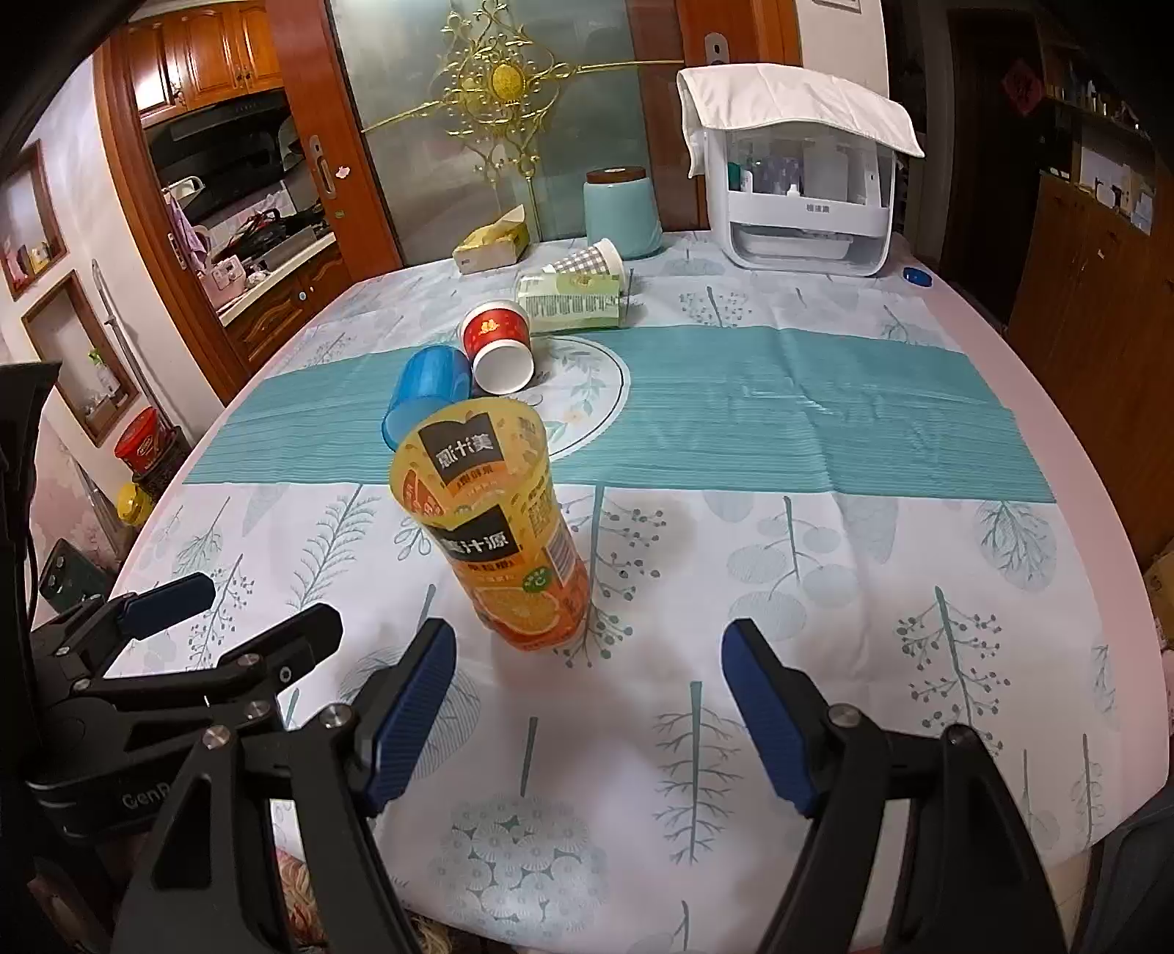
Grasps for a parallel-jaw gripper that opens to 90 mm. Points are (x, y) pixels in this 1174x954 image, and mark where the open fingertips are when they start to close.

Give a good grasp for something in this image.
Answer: [[395, 545], [577, 456]]

